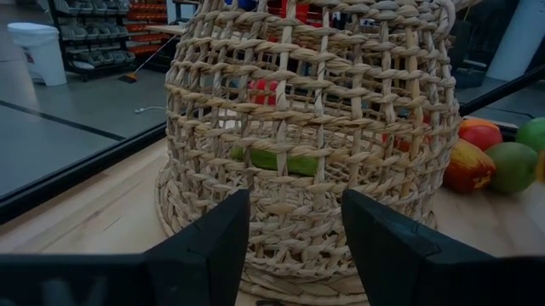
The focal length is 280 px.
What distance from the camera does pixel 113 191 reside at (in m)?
0.352

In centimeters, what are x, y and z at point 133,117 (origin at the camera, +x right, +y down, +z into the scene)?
(-138.7, -37.1, 269.4)

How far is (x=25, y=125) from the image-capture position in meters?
2.317

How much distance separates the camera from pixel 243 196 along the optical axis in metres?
0.097

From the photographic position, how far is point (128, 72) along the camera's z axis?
407.2cm

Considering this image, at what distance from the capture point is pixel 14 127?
7.487 feet

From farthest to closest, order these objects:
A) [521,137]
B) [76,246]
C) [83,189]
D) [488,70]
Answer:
[488,70]
[521,137]
[83,189]
[76,246]

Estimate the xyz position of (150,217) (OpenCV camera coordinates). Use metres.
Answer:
(-0.143, 0.071, 0.317)

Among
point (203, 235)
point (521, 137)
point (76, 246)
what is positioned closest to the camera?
point (203, 235)

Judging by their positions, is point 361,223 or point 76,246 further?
point 76,246

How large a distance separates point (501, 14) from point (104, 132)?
547.6 cm

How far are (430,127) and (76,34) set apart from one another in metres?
4.464

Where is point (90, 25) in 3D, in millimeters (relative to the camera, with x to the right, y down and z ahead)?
(-2474, -1746, 3669)

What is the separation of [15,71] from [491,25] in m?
6.768

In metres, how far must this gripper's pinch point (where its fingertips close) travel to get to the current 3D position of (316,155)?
0.087

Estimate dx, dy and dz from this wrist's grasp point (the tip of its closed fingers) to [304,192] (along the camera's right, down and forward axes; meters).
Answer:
(0.012, 0.009, 0.099)

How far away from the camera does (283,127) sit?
0.629 ft

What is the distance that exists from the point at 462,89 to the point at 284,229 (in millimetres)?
4406

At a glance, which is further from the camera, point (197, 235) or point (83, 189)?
point (83, 189)

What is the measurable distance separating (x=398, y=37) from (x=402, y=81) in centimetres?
3.4

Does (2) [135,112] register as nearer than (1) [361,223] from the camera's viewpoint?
No

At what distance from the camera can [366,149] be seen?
21.8 cm

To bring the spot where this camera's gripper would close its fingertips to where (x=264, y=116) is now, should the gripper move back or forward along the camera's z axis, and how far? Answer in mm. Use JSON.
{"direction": "forward", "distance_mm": 85}

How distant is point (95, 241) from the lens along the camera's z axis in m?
0.277

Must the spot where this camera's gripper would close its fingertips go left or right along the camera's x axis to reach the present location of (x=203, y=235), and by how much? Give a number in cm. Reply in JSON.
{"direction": "left", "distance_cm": 2.7}

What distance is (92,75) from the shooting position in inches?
143.97

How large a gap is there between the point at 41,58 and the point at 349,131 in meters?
4.151
